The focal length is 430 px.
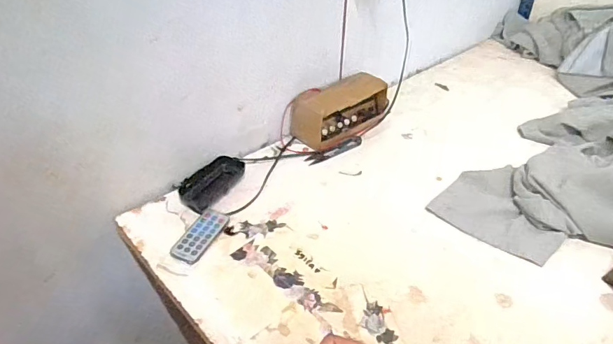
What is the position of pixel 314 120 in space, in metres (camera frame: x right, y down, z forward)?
(0.014, -0.086, 0.710)

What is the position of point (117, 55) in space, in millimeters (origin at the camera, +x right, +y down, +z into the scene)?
(-222, -139, 515)

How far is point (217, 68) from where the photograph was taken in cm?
62.4

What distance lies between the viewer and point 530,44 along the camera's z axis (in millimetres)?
1024

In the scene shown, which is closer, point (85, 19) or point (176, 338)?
point (85, 19)

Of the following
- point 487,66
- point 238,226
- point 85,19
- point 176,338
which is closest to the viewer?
point 85,19

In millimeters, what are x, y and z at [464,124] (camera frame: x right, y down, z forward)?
(307, -91, 808)

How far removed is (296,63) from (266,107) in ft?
0.293

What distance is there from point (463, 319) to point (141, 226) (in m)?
0.420

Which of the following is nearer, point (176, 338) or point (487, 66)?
point (176, 338)

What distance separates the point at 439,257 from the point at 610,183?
252 mm

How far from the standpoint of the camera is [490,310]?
0.501 metres

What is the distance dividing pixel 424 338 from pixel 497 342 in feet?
0.265

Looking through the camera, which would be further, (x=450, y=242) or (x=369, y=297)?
(x=450, y=242)

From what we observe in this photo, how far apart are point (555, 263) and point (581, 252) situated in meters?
0.046

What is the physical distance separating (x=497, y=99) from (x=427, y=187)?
0.351 metres

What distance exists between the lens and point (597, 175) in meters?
0.568

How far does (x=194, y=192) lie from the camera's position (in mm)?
640

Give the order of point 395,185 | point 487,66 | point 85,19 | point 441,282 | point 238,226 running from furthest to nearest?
point 487,66
point 395,185
point 238,226
point 441,282
point 85,19

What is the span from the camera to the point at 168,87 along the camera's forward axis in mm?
586

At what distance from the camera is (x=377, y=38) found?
80.5 cm

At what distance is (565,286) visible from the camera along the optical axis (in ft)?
1.714

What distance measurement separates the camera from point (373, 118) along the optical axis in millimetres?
793
